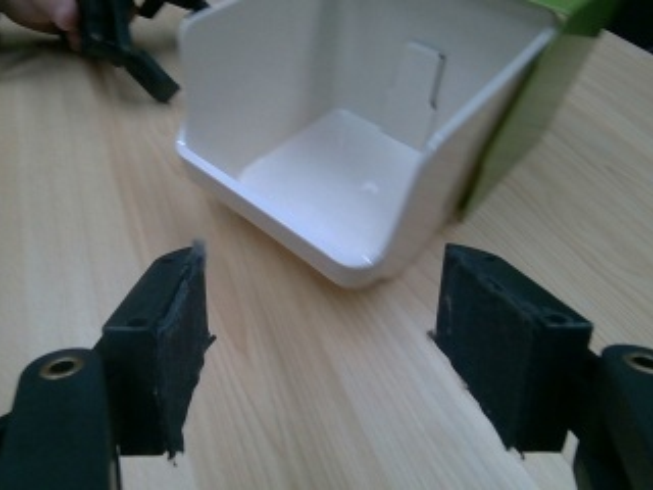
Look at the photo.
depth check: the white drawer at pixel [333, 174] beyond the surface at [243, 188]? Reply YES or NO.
YES

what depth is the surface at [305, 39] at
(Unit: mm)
That's 292 millimeters.

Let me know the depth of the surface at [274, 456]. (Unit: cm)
Estimated at 19.5 centimeters.

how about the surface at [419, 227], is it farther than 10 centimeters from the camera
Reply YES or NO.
YES

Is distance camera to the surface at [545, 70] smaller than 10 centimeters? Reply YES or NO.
NO

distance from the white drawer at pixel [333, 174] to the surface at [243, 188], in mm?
Estimated: 95 millimeters.

